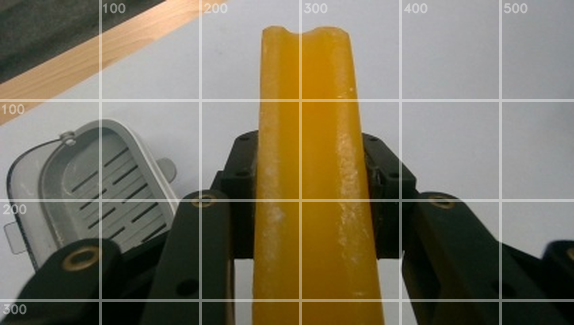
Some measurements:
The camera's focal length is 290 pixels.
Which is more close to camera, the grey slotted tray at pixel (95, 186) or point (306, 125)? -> point (306, 125)
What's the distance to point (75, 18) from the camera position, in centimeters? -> 107.1 centimeters
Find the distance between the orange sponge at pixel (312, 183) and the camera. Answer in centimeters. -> 7.9 centimeters
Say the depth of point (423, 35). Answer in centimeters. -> 30.8 centimeters
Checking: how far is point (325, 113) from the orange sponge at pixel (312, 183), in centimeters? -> 2.3 centimeters
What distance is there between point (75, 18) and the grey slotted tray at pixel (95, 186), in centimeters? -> 119.9 centimeters
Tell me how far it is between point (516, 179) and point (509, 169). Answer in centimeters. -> 1.0 centimeters
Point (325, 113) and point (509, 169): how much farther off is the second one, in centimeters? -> 17.5 centimeters
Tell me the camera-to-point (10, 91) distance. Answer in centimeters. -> 29.1 centimeters
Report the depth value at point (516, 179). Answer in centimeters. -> 26.0 centimeters
